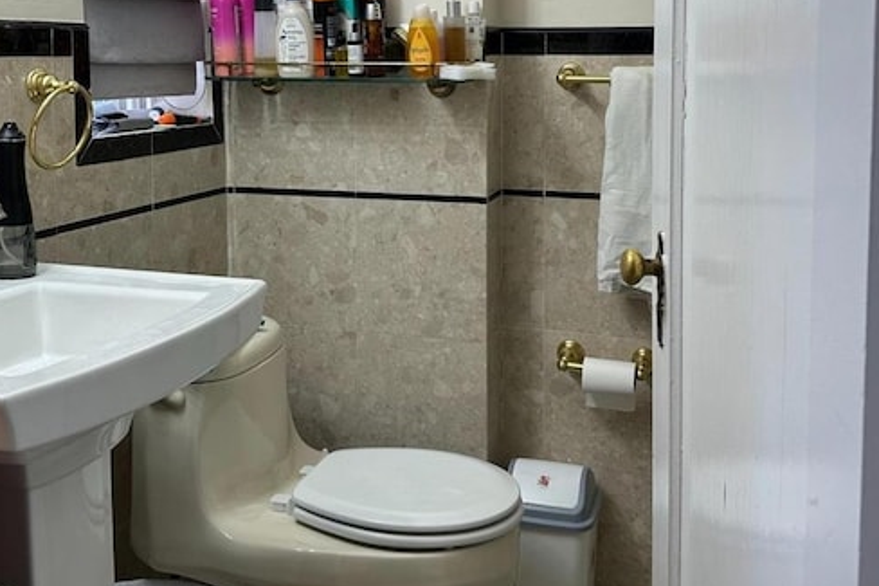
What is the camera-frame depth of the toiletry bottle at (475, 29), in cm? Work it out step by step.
Edge pixels: (475, 1), (475, 63)
Actual size parallel to the image plane ≈ 12.7 cm
Apparent size = 63 − 1 = 62 px
Focal length ≈ 1020 px
Depth = focal length × actual size ÷ apparent size = 1020 × 12.7 ÷ 62 = 208.9 cm
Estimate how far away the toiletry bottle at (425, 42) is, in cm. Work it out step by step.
Edge pixels: (423, 5), (423, 78)
Actual size parallel to the image plane ≈ 14.7 cm
Apparent size = 78 − 5 = 73 px
Depth = focal length × actual size ÷ apparent size = 1020 × 14.7 ÷ 73 = 205.4 cm
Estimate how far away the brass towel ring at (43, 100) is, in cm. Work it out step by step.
Edge pixels: (46, 72), (48, 172)
Actual size parallel to the image plane ≈ 16.9 cm
Apparent size = √((48 − 46)² + (172 − 72)²) = 100 px
Depth = focal length × actual size ÷ apparent size = 1020 × 16.9 ÷ 100 = 172.4 cm
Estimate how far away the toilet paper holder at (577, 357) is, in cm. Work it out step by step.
Edge pixels: (555, 358), (652, 367)
Actual size parallel to the image plane ≈ 21.0 cm
Apparent size = √((652 − 555)² + (367 − 358)²) = 97 px
Depth = focal length × actual size ÷ apparent size = 1020 × 21.0 ÷ 97 = 220.8 cm
